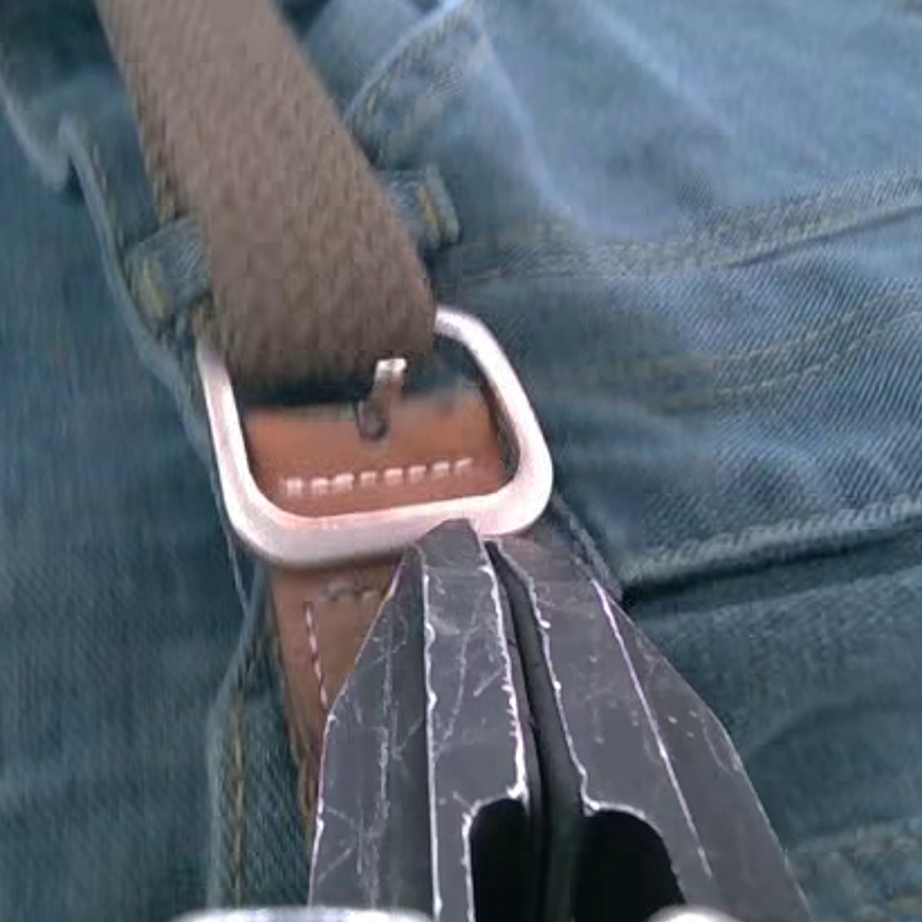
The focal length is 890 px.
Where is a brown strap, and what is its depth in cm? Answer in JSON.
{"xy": [319, 279], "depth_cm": 11.4}
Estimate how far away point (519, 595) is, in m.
0.083
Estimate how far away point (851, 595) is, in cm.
10.5
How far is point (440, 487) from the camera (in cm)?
10.7
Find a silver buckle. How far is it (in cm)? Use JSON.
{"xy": [294, 541], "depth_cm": 10.1}
